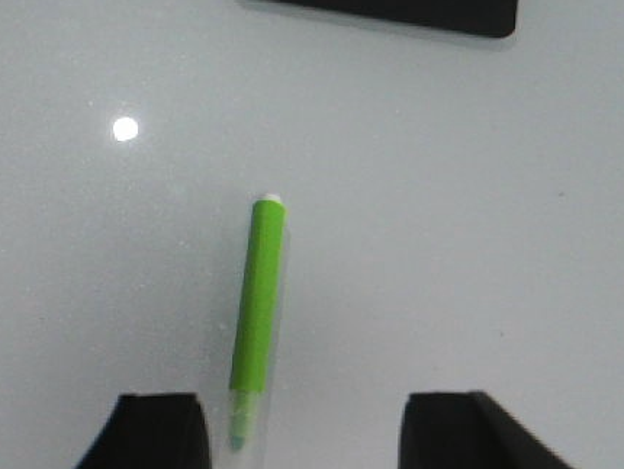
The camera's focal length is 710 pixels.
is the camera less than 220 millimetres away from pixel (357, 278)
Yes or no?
No.
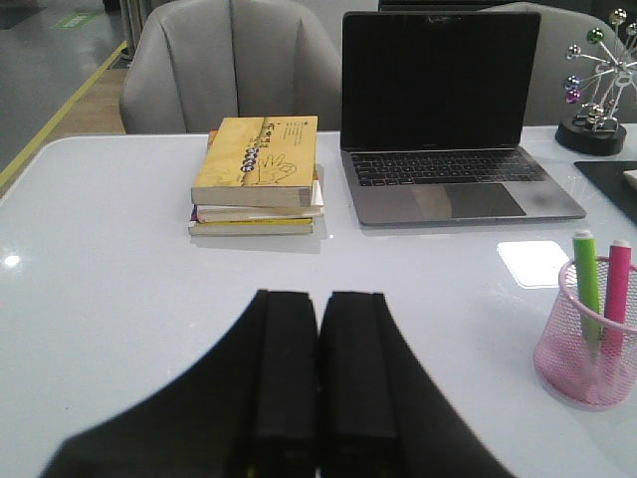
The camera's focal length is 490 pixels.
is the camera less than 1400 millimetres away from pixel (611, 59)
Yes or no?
Yes.
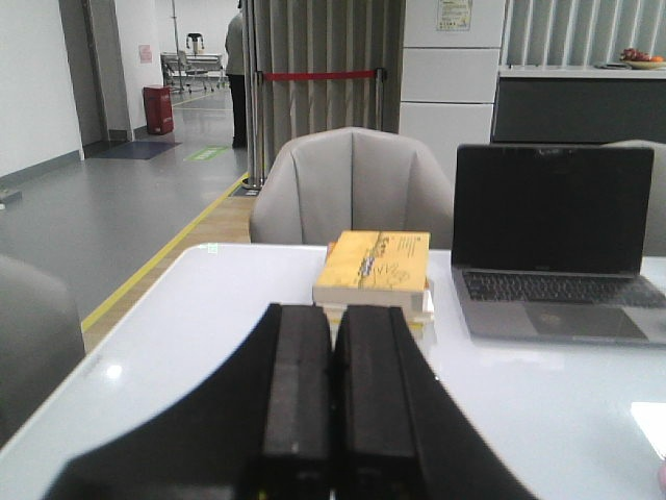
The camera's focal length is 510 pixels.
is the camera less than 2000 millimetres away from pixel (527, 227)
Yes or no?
Yes.
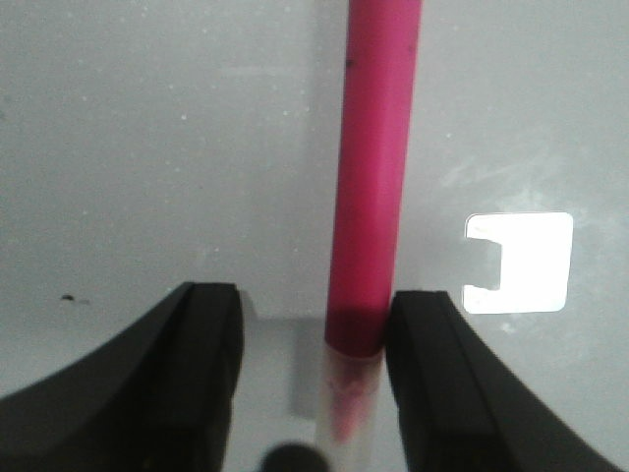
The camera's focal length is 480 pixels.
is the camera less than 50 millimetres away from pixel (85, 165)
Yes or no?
No.
